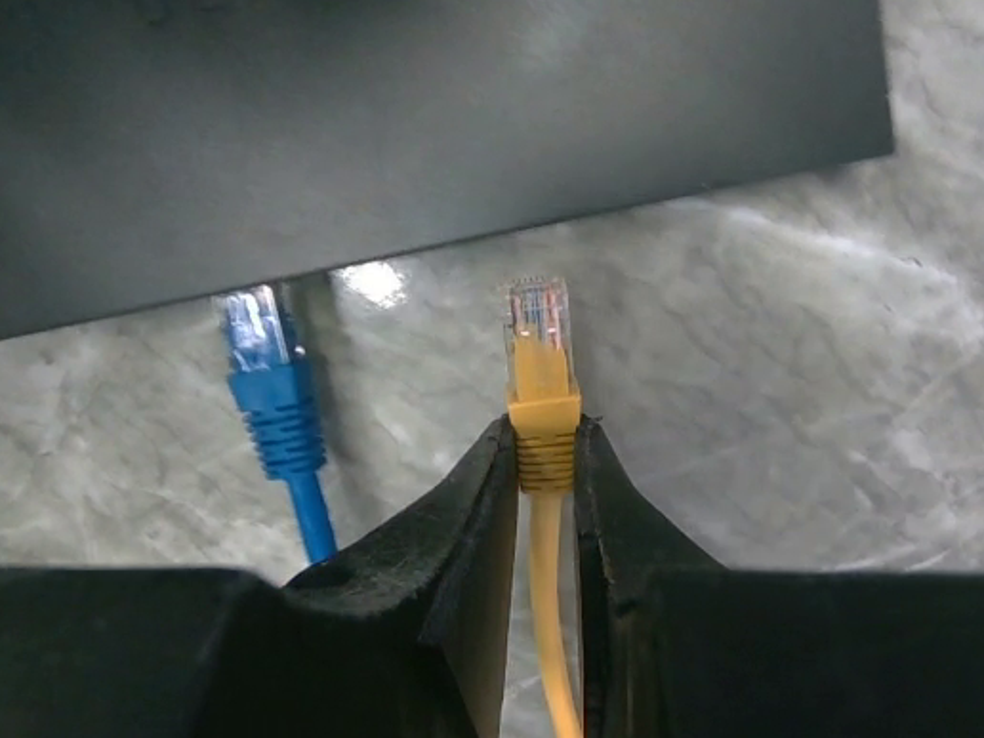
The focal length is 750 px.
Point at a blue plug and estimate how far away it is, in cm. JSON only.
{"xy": [271, 369], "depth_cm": 13.8}
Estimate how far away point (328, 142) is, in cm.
12.1
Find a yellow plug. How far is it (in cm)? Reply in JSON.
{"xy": [542, 388], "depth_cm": 13.4}
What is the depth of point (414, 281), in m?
0.152
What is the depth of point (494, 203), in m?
0.123
